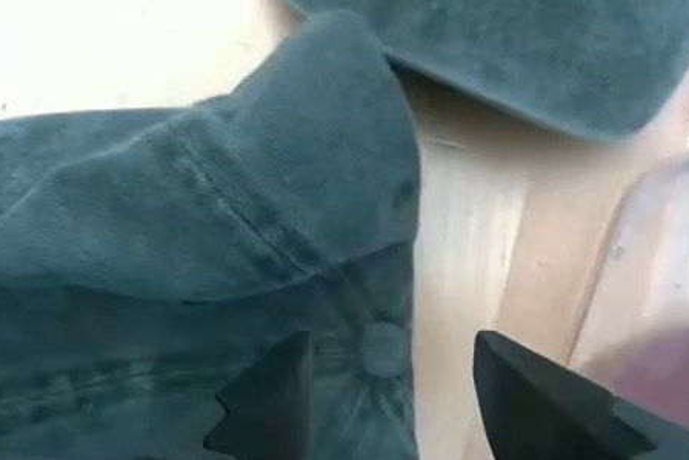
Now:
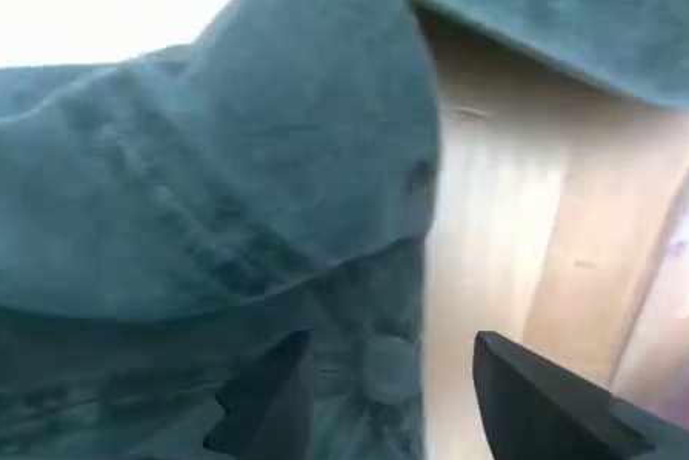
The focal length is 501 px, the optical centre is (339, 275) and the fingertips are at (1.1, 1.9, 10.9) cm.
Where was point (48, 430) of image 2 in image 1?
[116, 393]
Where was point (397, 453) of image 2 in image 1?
[392, 417]
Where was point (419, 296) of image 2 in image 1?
[409, 289]
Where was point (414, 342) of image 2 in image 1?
[405, 327]
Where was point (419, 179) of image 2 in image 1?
[404, 196]
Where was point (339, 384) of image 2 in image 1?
[344, 362]
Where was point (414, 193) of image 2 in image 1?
[401, 207]
